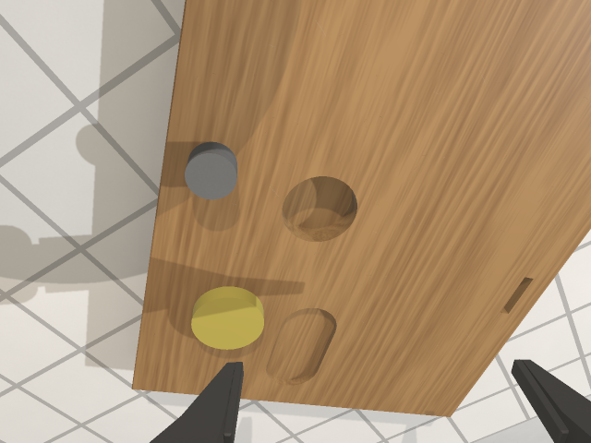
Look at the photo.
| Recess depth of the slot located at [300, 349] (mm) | 3 |
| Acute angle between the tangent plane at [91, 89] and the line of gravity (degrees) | 90 |
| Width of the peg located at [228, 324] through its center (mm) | 29 |
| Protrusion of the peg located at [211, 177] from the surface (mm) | 9 |
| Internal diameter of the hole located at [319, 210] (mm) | 28 |
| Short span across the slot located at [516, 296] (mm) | 5 |
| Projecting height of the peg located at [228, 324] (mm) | 7 |
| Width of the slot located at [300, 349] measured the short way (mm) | 25 |
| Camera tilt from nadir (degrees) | 33 |
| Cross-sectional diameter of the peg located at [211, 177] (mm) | 16 |
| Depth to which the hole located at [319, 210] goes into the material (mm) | 9 |
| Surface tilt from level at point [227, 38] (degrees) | 0 |
